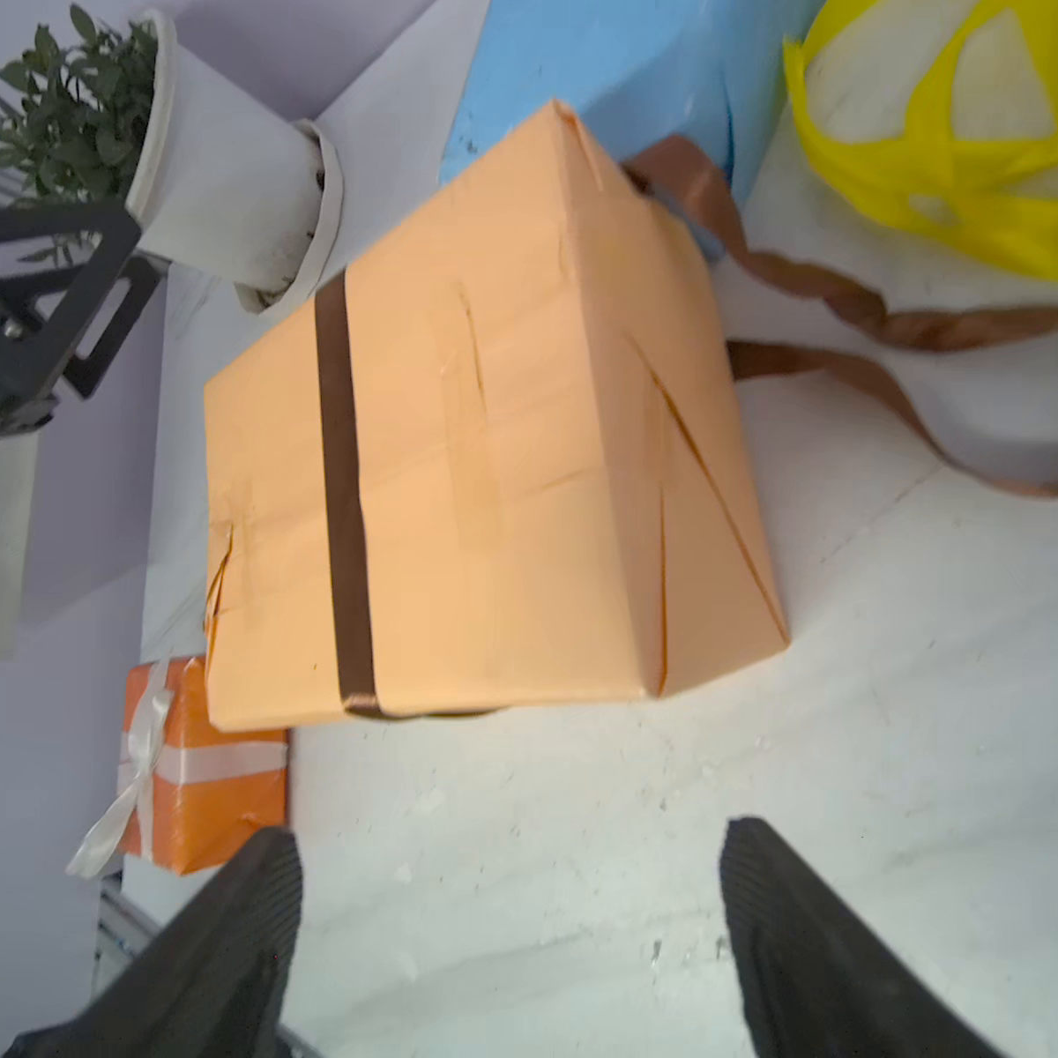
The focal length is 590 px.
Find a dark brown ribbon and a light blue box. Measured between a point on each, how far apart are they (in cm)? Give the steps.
Dark brown ribbon: pixel (669, 170), depth ≈ 20.6 cm
Light blue box: pixel (658, 68), depth ≈ 22.4 cm
Gap in the image plane ≈ 4.6 cm
Depth gap = 22.4 − 20.6 = 1.8 cm
Straight-line distance = √(gap in the image plane² + depth gap²) = √(4.6² + 1.8²) = 4.9 cm
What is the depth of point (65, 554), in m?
0.687
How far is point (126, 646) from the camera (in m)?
0.723
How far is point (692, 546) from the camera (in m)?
0.183
